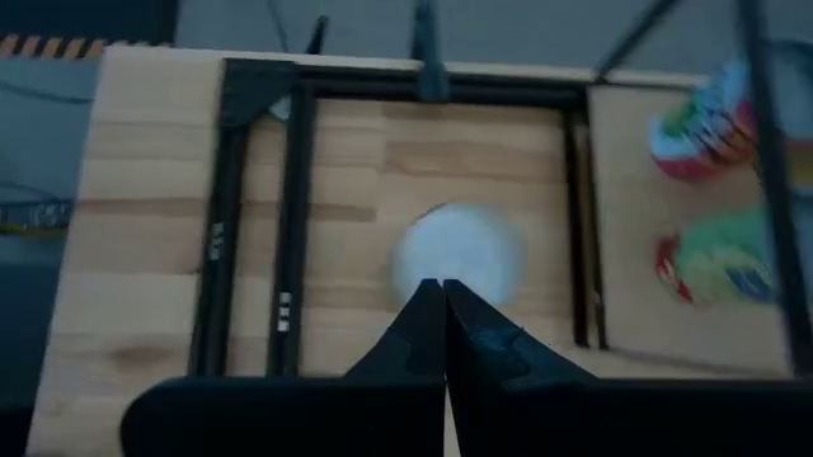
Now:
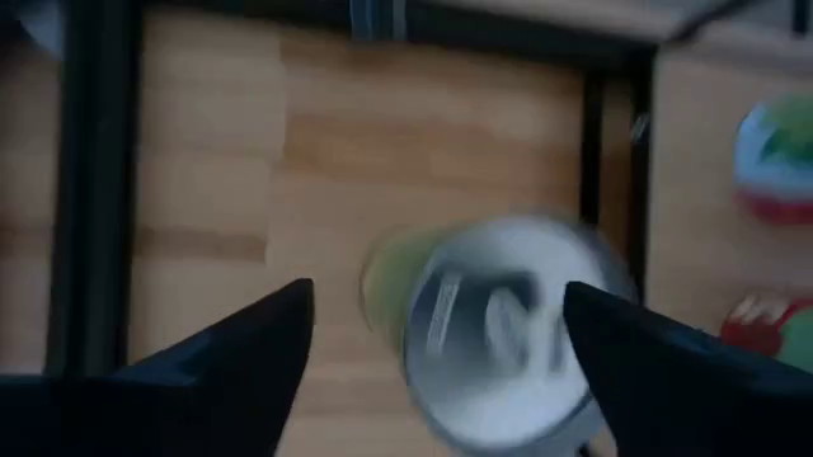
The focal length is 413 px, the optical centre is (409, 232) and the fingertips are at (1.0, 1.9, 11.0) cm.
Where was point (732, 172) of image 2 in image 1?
[650, 152]
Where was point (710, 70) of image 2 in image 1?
[622, 97]
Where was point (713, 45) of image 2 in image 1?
[619, 82]
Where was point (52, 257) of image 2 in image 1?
[279, 218]
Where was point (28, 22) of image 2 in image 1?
[273, 107]
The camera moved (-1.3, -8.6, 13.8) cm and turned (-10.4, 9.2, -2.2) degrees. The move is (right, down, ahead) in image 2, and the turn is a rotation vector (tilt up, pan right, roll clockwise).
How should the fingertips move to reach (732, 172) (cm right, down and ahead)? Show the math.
In image 1: (650, 152)
Lens distortion: small
Without the rotation = (650, 152) rotated by (10.4, -9.2, 2.2) degrees = (581, 88)
Disparity in x = 581 - 732 = -151 px
Pixels from centre = 581 - 409 = 172 px
Depth = (focal length * move right - pixels from centre * move ahead) / disparity = (413 * (-1.3) - 172 * 13.8) / (-151) = (-536.9 - 2373.6) / (-151) = -2910.5 / (-151) = 19.3 cm
Right of the camera: about 15.3 cm
Down from the camera: about -2.9 cm
Offset = (right, down, depth) - fingertips = (15.3, -2.9, 19.3) - (1.0, 1.9, 11.0) = (14.3, -4.8, 8.3) cm
Would the fingertips close on that exact spot? no
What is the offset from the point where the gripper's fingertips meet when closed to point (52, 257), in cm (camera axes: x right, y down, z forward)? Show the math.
In image 1: (279, 218)
Lens distortion: small
Without the rotation = (279, 218) rotated by (10.4, -9.2, 2.2) degrees = (199, 131)
Disparity in x = 199 - 52 = 147 px
Pixels from centre = 199 - 409 = -210 px
Depth = (focal length * move right - pixels from centre * move ahead) / disparity = (413 * (-1.3) - (-210) * 13.8) / 147 = (-536.9 - (-2898)) / 147 = 2361.1 / 147 = 16.1 cm
Right of the camera: about -14.1 cm
Down from the camera: about 1.0 cm
Offset = (right, down, depth) - fingertips = (-14.1, 1.0, 16.1) - (1.0, 1.9, 11.0) = (-15.1, -0.9, 5.1) cm
Would the fingertips close on that exact spot? no
